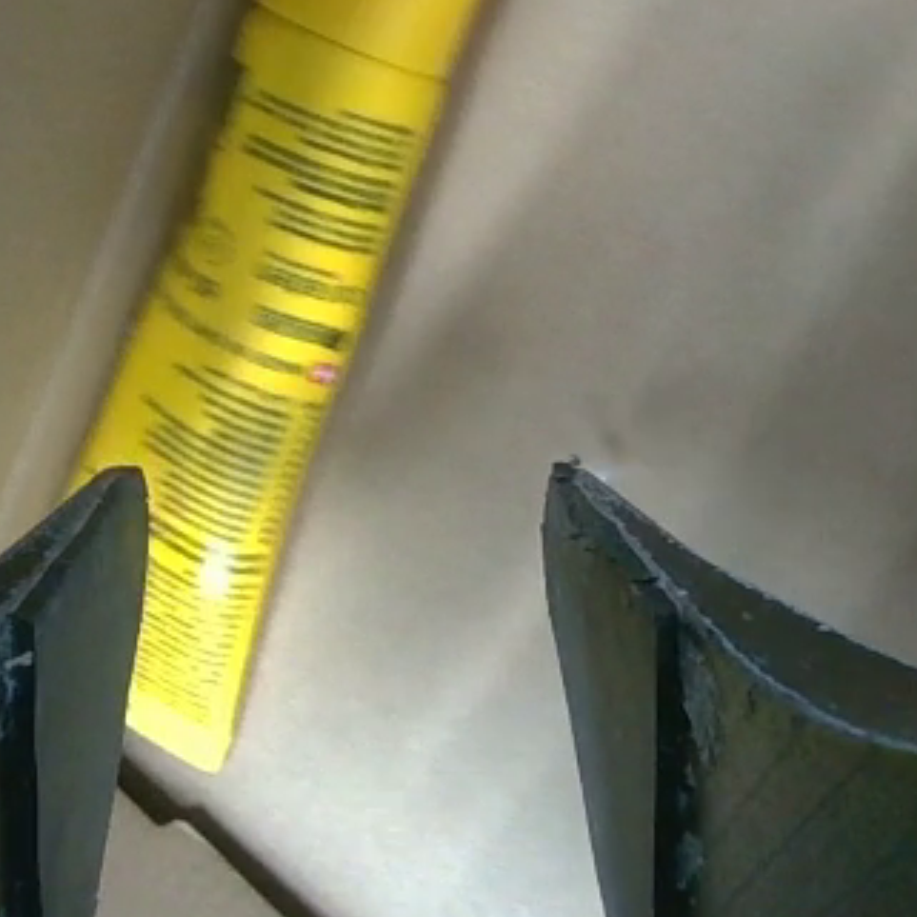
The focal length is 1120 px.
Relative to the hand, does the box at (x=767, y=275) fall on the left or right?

That's right.

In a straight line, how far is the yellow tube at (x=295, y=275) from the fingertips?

3.4cm.

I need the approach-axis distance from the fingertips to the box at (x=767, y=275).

3.8cm ahead.

